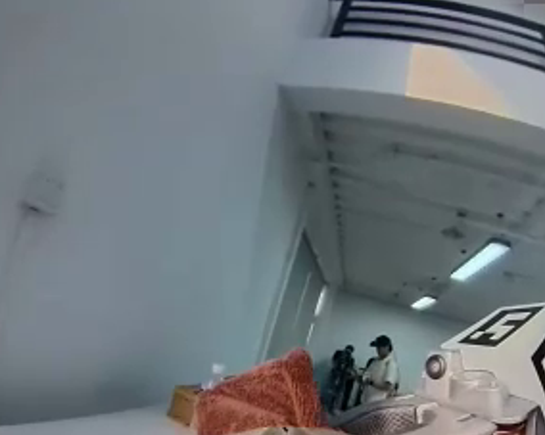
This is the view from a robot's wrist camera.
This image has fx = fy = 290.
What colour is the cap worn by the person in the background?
Black

Please give distance of the cloth at (254,397) from the surface at (104,374). (Unit: centimetres) Just the number.
86

I want the one farther from the camera, the cloth at (254,397) or the surface at (505,209).
surface at (505,209)

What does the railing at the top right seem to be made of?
It seems to be made of dark painted metal bars.

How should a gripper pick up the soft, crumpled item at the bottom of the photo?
Pinch a raised fold and lift

i need the depth for the surface at (386,282)
(Unit: centimetres) Just the number.
447

In this picture, how far from the camera is the surface at (405,336)? (Unit: centimetres) Just the number.
385

